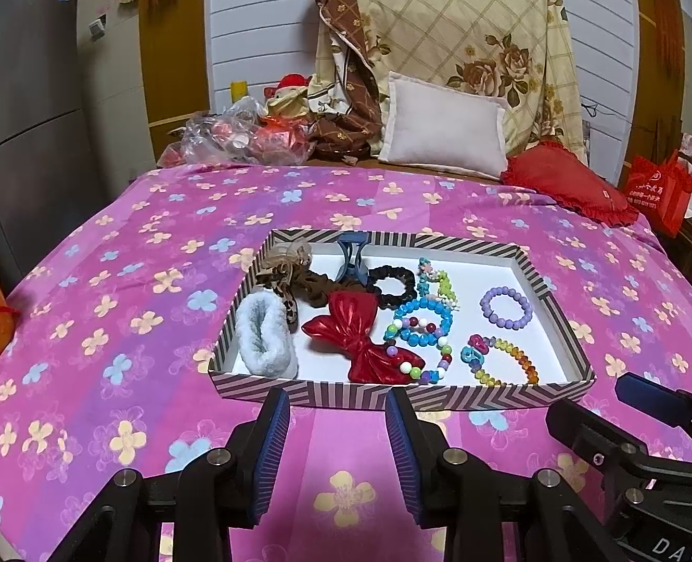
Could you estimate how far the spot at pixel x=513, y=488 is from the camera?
5.9 cm
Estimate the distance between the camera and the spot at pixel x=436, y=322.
31.5 cm
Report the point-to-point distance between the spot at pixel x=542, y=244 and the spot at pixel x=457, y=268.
22.1 cm
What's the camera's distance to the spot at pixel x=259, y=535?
15.2 cm
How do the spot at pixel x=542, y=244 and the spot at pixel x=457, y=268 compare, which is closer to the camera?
the spot at pixel x=457, y=268
